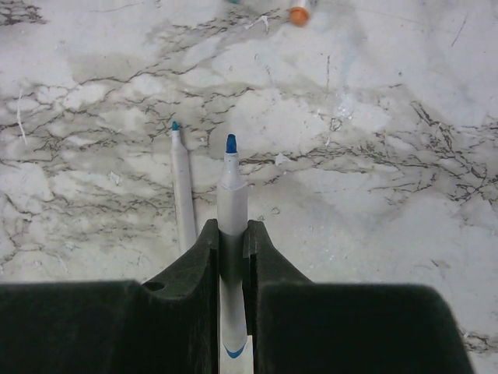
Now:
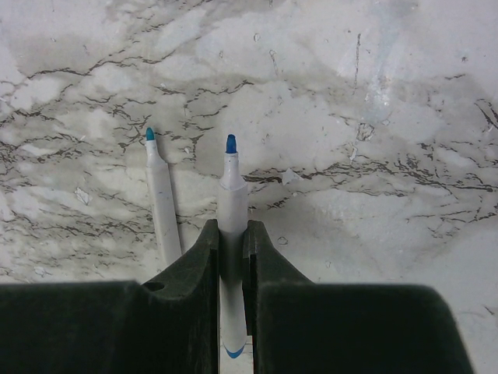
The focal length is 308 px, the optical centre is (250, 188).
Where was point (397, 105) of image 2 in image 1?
[357, 105]
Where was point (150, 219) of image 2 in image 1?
[170, 196]
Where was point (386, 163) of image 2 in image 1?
[351, 147]
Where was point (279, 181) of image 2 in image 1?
[273, 163]
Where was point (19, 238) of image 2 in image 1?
[54, 216]
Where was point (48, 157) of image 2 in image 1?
[89, 146]
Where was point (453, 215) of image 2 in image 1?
[402, 186]
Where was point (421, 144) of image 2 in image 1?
[375, 133]
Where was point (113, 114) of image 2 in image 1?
[145, 112]
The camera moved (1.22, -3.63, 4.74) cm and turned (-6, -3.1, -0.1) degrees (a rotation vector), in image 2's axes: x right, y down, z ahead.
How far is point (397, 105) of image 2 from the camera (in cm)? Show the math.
In image 1: (357, 105)
Lens distortion: small
Corrected for the turn = (357, 105) rotated by (6, 3.1, 0.1) degrees = (380, 67)
Disparity in y = 67 - 105 = -38 px
Pixels from centre = 67 - 188 = -121 px
Depth = (focal length * move down - pixels from centre * move ahead) / disparity = (308 * (-3.63) - (-121) * 4.74) / (-38) = (-1118.04 - (-573.54)) / (-38) = -544.5 / (-38) = 14.3 cm
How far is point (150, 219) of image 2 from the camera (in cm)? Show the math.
In image 1: (170, 196)
Lens distortion: small
Corrected for the turn = (170, 196) rotated by (6, 3.1, 0.1) degrees = (187, 164)
Disparity in y = 164 - 219 = -55 px
Pixels from centre = 164 - 188 = -24 px
Depth = (focal length * move down - pixels from centre * move ahead) / disparity = (308 * (-3.63) - (-24) * 4.74) / (-55) = (-1118.04 - (-113.76)) / (-55) = -1004.28 / (-55) = 18.3 cm
